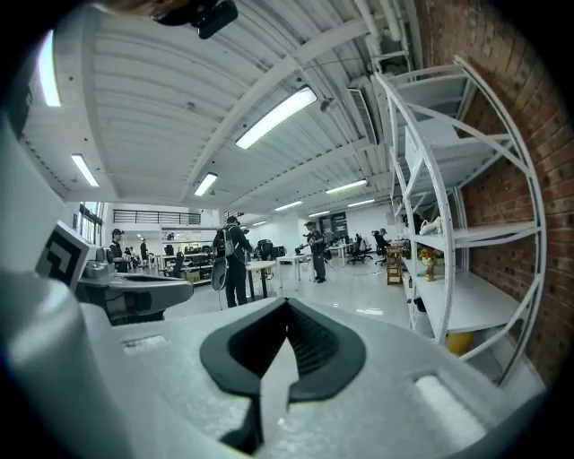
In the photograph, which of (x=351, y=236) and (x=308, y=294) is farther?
(x=351, y=236)

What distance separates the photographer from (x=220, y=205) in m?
4.430

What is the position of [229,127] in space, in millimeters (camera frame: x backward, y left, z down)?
(-1460, 796, -1367)

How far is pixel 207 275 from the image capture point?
3743 millimetres

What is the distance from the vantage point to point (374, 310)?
1.546m

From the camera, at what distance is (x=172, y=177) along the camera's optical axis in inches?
95.93

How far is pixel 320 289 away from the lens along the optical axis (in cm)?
280.5

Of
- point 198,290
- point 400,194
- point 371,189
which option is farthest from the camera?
point 371,189

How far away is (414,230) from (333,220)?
13.646 feet

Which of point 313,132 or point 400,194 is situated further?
point 400,194

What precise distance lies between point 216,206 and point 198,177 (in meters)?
1.678

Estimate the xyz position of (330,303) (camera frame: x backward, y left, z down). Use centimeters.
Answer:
(-207.1, -70.9, 125.0)

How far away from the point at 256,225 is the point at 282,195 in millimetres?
1572

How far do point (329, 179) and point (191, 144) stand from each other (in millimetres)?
3643

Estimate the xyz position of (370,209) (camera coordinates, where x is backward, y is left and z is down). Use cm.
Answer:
(-462.0, -310.9, -78.2)

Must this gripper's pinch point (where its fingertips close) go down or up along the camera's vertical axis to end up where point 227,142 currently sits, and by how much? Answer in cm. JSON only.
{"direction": "up", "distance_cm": 154.5}

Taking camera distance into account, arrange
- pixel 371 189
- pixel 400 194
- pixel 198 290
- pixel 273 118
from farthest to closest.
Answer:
1. pixel 371 189
2. pixel 198 290
3. pixel 400 194
4. pixel 273 118

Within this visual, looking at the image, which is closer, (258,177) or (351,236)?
(258,177)

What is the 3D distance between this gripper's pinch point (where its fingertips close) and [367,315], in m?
2.064

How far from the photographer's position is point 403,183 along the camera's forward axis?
3.594 ft

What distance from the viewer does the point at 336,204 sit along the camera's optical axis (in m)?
4.811

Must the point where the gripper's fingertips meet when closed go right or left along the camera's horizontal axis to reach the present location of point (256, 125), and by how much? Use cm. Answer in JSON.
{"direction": "left", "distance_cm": 37.1}

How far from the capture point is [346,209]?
5.043 m

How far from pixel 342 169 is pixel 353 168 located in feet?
1.103

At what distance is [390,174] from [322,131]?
3.027 meters

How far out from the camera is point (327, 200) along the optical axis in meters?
4.788

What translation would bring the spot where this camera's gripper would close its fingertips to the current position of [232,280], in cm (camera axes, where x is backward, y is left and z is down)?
(-175.3, 82.8, 69.8)
